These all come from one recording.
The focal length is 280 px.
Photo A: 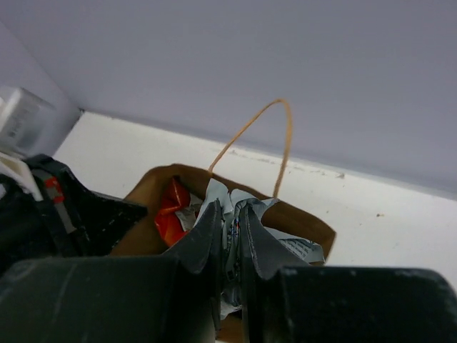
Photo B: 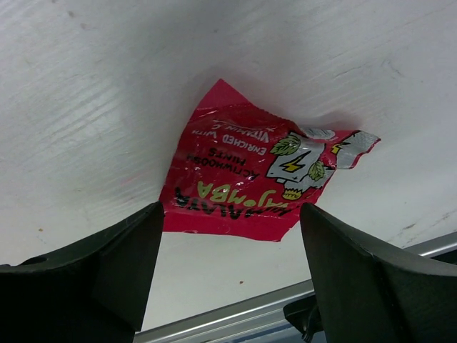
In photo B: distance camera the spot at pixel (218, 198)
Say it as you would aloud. fifteen centimetres
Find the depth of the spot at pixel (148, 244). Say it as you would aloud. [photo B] twelve centimetres
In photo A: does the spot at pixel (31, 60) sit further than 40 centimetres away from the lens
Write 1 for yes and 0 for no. 1
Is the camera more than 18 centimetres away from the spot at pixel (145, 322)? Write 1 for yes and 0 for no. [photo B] 1
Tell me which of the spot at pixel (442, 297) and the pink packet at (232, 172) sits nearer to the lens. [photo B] the spot at pixel (442, 297)
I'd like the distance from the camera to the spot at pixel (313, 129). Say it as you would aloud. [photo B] thirteen centimetres
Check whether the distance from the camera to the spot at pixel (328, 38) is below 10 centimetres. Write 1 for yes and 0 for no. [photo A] 0
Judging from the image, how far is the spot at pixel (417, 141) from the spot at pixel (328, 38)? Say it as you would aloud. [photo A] twenty-four centimetres
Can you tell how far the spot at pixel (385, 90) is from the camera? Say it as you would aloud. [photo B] twelve centimetres
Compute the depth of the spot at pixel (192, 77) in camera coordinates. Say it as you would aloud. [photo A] fifty centimetres
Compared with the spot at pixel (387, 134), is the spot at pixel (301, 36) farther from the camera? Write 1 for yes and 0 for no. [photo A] 0
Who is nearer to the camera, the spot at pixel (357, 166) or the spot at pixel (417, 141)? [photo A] the spot at pixel (417, 141)
